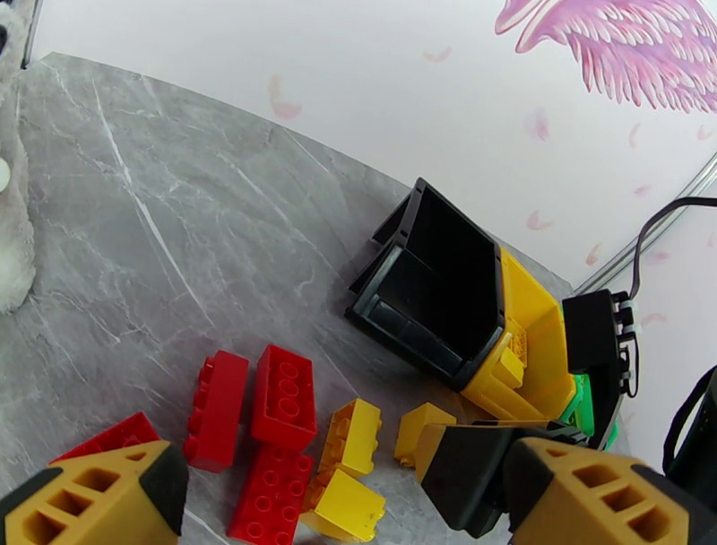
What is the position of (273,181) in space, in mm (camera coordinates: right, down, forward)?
(-76, -102, 375)

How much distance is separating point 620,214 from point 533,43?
442 millimetres

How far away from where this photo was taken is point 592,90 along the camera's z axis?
16.56 inches

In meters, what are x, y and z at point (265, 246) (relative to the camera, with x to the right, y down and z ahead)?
(-0.069, -0.029, 0.314)

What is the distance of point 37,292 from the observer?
0.573 ft

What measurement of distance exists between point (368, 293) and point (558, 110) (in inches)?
17.22

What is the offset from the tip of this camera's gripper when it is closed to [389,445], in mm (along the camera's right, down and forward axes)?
(29, 74, 171)

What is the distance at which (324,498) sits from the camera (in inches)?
7.06

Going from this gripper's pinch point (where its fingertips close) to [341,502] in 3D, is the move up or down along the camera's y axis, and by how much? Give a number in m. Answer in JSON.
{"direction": "down", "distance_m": 0.075}

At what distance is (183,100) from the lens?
1.234 ft

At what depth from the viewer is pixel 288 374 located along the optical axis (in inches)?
9.08

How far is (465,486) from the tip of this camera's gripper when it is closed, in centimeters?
10.3

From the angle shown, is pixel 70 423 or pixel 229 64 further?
pixel 229 64

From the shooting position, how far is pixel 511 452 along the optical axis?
0.293ft

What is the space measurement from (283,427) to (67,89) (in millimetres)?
412

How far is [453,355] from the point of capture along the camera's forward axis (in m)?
0.295

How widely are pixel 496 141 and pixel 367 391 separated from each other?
41.6 cm

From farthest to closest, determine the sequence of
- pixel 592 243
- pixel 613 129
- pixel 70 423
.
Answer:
pixel 592 243 > pixel 613 129 > pixel 70 423

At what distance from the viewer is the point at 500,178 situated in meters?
0.549

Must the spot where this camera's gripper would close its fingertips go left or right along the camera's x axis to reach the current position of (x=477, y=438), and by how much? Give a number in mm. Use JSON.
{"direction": "right", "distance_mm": 61}

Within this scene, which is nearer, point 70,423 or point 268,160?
point 70,423

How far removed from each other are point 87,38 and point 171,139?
0.756ft

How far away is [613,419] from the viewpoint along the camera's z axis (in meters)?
0.148

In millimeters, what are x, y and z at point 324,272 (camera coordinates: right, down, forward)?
(-20, -7, 336)

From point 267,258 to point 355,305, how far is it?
8.5 centimetres

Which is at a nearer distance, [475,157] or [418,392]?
[418,392]

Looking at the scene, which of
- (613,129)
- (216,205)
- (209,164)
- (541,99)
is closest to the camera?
(216,205)
